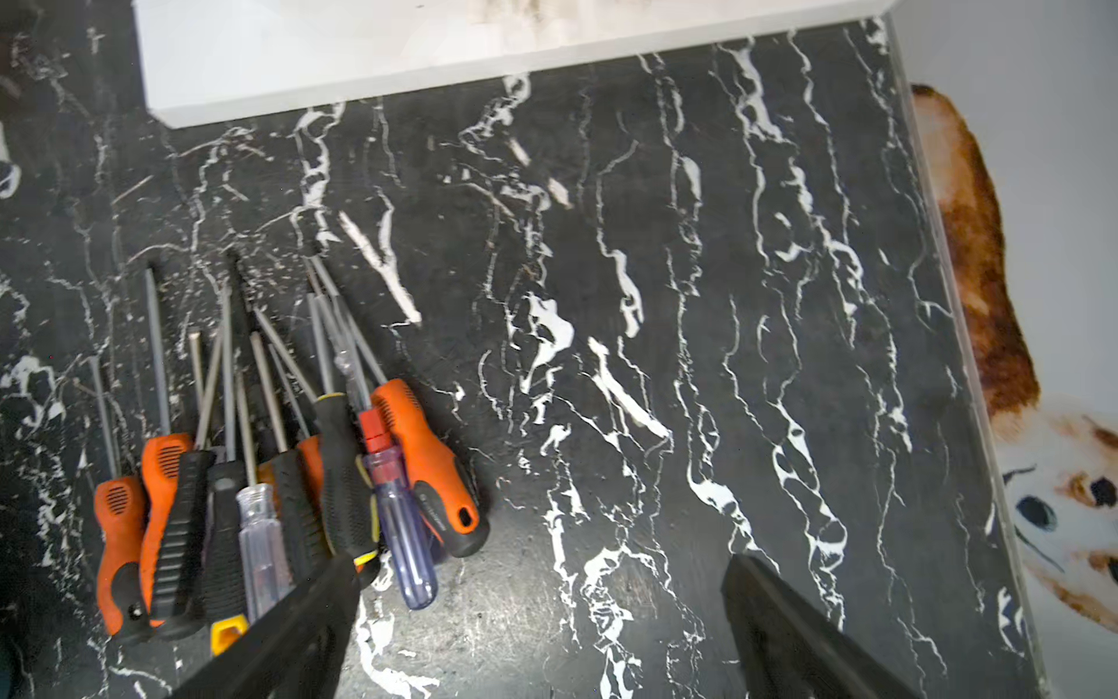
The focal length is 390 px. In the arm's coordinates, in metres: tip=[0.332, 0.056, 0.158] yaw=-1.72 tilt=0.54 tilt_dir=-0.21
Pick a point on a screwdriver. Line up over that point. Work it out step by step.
Screwdriver: pixel (165, 447)
Where the gripper would land: (538, 463)
Gap right in the image ~ -0.210 m
Gap up in the image ~ 0.011 m
Image right, in the arm's axes = (cos(yaw), sin(yaw)) = (cos(-1.72), sin(-1.72)) = (-0.149, -0.989)
Image up, in the arm's axes = (-sin(yaw), cos(yaw)) = (0.989, -0.149)
Move = gap right * image right + gap up * image up = -0.210 * (-0.149, -0.989) + 0.011 * (0.989, -0.149) = (0.042, 0.206) m
New position = tip + move = (0.332, 0.056) + (0.042, 0.206) = (0.374, 0.262) m
Distance to move = sqrt(0.042**2 + 0.206**2) = 0.210 m
Lined up before moving (within 0.02 m)? 0.210 >= 0.02, so no
